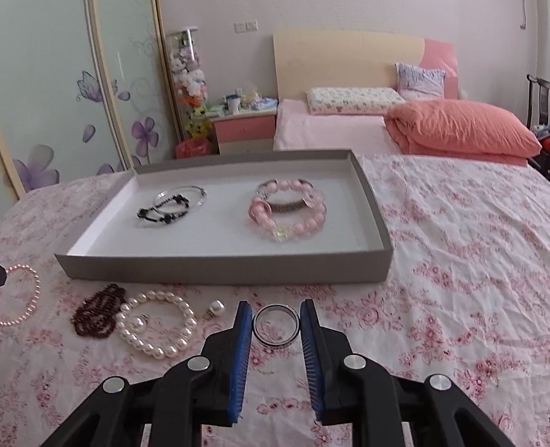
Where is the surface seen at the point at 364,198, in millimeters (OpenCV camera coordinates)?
(95, -28, 292)

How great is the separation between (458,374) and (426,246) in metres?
0.133

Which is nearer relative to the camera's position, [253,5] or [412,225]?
[412,225]

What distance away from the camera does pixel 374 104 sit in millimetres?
1601

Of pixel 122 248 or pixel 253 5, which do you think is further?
pixel 253 5

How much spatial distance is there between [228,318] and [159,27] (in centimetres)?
241.6

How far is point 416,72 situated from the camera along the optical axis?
1.696m

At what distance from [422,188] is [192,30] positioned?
2125 millimetres

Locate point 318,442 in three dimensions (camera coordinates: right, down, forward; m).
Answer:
(0.024, 0.121, 0.121)

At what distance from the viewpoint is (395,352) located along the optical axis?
163mm

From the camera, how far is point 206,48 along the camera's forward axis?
74.21 inches

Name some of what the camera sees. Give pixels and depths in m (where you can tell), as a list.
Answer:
- shallow grey tray [231,269]: 0.213 m
- dark red bead strand [98,312]
- white pearl bracelet [158,329]

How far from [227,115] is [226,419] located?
203.7 centimetres

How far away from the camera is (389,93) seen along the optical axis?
1737 millimetres

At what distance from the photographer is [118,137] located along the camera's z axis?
144.2cm

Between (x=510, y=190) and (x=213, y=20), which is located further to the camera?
(x=213, y=20)

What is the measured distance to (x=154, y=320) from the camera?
8.01 inches

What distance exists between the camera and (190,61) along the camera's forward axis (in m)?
1.776
